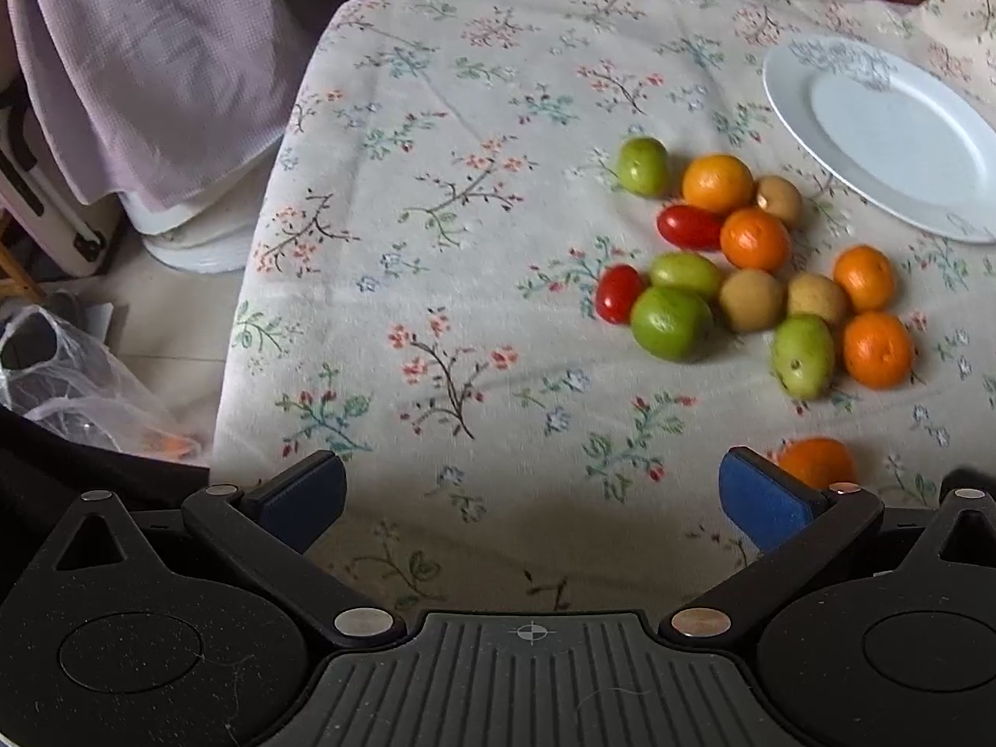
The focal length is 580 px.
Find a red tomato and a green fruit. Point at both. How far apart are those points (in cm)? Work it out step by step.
Red tomato: at (620, 286), depth ≈ 23.3 cm
Green fruit: at (671, 321), depth ≈ 21.3 cm
Gap across the image ≈ 2.2 cm
Depth gap = 23.3 - 21.3 = 2.0 cm
Distance = √(gap across the image² + depth gap²) = √(2.2² + 2.0²) = 3.0 cm
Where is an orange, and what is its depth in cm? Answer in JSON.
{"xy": [877, 348], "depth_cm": 20.6}
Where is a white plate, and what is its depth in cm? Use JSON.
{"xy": [877, 119], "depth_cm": 32.3}
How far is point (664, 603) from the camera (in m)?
0.177
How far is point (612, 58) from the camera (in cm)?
35.2
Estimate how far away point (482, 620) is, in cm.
6.1
